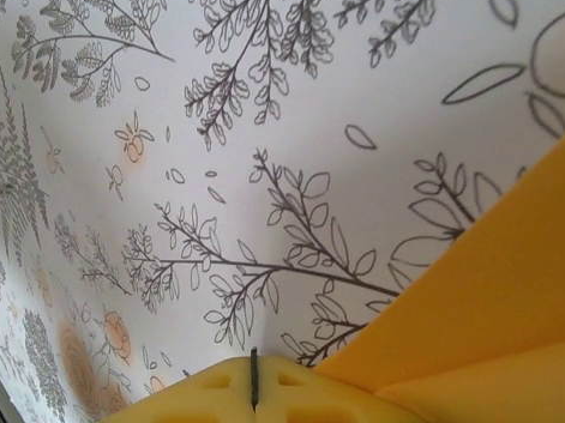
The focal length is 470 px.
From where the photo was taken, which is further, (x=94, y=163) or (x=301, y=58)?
(x=94, y=163)

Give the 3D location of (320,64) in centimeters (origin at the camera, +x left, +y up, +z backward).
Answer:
(-0.6, 2.2, -7.0)

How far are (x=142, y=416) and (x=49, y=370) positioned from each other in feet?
0.641

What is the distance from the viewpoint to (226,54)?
84 mm

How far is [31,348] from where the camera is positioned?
248mm

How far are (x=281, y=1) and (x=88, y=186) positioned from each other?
96 millimetres

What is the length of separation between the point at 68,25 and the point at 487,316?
0.127 meters

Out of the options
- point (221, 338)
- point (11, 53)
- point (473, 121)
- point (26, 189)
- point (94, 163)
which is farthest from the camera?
point (26, 189)

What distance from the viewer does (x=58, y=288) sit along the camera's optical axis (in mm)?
189

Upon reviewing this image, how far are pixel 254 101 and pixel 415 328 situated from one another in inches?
1.77

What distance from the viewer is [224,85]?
0.086m

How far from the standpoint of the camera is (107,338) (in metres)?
0.159

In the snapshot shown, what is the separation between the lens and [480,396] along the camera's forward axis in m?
0.065

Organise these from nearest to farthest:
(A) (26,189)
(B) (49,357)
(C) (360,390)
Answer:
(C) (360,390) → (A) (26,189) → (B) (49,357)

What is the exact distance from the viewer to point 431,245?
0.209ft

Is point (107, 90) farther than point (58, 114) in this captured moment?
No

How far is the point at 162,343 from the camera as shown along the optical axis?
0.129 metres

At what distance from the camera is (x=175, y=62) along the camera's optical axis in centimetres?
9.5

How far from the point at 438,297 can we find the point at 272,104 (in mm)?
40

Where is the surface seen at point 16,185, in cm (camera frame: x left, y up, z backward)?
(12.0, 1.2, -20.1)

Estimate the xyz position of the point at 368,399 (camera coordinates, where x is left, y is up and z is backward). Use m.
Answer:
(-0.013, -0.029, -0.073)

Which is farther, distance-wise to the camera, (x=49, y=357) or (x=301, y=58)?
(x=49, y=357)

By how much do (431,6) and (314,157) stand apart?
0.090 ft
